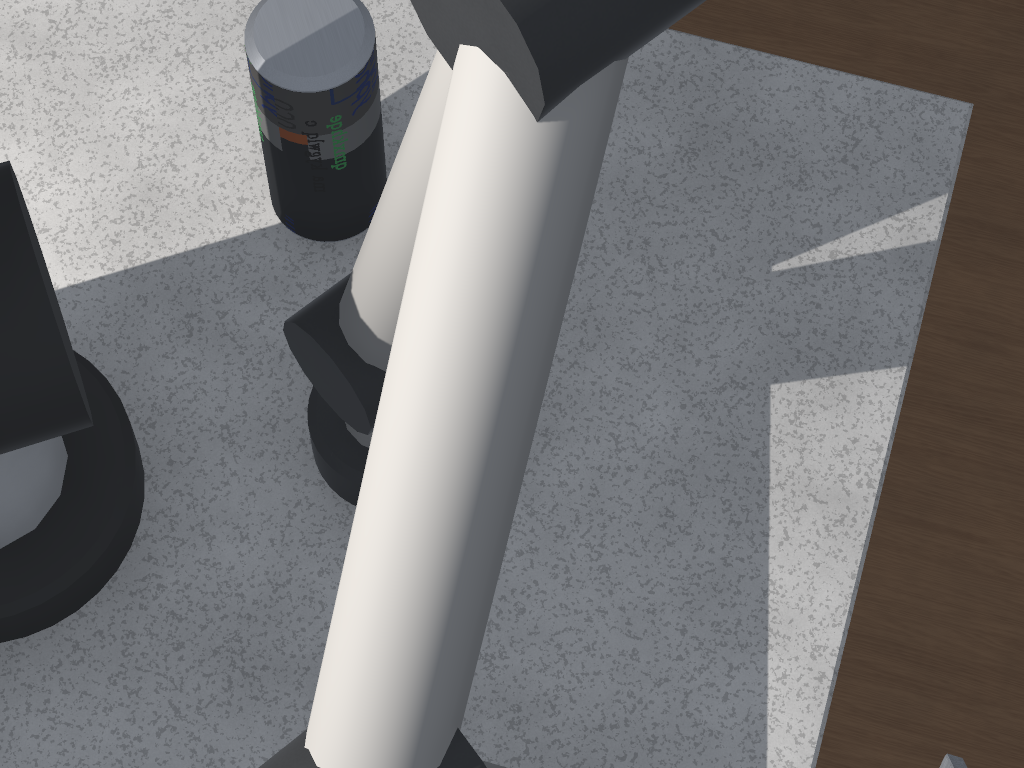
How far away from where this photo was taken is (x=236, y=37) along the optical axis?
3.537 ft

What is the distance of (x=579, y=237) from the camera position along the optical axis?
1.890ft

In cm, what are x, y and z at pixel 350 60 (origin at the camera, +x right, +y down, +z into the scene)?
(-6.5, -13.0, 91.5)

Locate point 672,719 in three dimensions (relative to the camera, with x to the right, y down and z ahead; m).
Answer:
(0.066, 0.138, 0.939)

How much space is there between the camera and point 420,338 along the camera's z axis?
57.9 centimetres

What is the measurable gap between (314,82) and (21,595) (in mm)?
238

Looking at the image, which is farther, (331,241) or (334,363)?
(331,241)

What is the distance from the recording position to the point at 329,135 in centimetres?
94.5

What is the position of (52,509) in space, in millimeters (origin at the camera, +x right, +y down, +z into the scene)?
(-189, 52, 938)

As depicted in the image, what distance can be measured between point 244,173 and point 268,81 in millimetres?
135

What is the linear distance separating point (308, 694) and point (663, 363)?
0.703 feet

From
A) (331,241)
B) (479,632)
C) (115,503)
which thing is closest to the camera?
(479,632)

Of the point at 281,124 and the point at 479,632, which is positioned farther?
the point at 281,124

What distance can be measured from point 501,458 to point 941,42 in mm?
1479

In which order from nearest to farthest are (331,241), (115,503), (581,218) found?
(581,218) < (115,503) < (331,241)

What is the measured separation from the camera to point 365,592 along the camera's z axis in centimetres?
60.6

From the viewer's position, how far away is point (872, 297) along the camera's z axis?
1.02m

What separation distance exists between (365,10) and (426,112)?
0.30 m

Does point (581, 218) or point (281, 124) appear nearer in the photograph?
point (581, 218)

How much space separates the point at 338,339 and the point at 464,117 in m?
0.32

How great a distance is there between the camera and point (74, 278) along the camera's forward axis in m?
1.02

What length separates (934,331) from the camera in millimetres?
1866

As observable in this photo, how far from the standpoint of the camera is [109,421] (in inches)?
37.60
